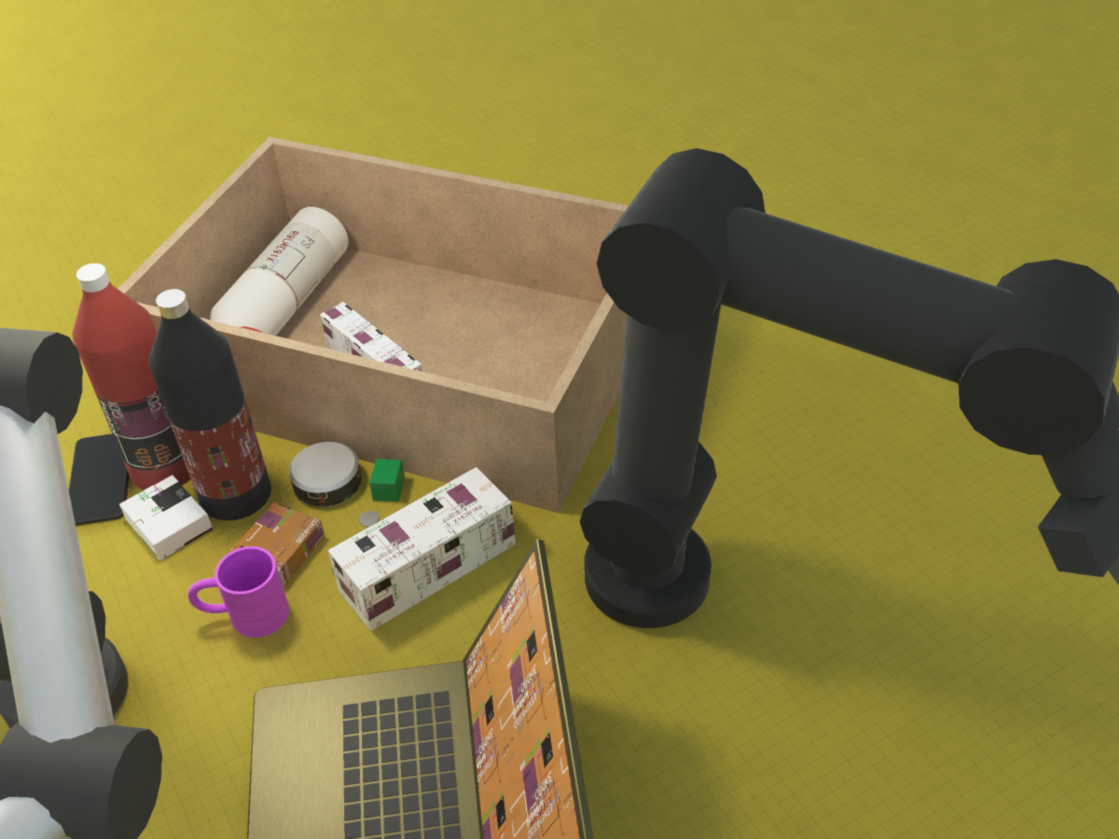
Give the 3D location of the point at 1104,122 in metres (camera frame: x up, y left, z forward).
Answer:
(0.497, -0.913, 2.037)

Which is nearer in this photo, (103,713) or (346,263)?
(103,713)

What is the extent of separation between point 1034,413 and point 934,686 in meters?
0.437

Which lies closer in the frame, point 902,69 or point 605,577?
point 605,577

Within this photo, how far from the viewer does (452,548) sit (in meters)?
1.361

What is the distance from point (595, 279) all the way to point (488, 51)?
773 millimetres

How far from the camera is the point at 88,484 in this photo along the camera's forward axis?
1.516 meters

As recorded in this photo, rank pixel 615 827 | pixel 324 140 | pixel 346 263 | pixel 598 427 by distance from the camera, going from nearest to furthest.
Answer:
pixel 615 827 < pixel 598 427 < pixel 346 263 < pixel 324 140

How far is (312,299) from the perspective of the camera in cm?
176.9

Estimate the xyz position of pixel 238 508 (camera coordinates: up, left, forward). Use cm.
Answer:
(-10.7, 38.7, 146.4)

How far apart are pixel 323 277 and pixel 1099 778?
118.5 centimetres

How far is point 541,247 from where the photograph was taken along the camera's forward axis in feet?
5.607

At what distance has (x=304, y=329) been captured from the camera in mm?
1722

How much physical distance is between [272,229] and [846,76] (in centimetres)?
105.7

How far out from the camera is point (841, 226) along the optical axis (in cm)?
185.5

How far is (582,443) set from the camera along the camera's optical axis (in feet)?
4.903

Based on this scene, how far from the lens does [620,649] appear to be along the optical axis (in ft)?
4.350
